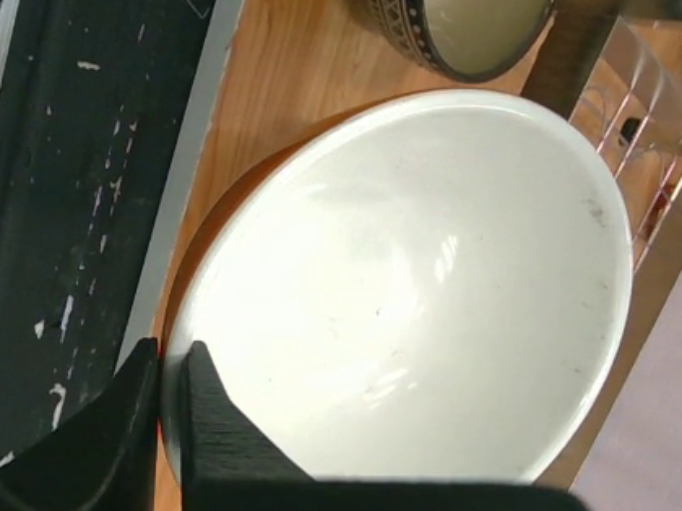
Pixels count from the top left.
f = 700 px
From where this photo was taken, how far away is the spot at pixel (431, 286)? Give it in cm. Approximately 19.3 cm.
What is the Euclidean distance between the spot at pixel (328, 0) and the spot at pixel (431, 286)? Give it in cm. My estimate is 18.0 cm.
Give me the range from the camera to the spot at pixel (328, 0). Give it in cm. Its depth is about 32.0 cm.
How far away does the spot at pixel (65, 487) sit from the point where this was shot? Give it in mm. About 68 mm from the camera.
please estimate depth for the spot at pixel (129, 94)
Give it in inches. Estimated at 10.2 in.
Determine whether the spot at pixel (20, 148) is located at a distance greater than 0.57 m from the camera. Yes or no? No
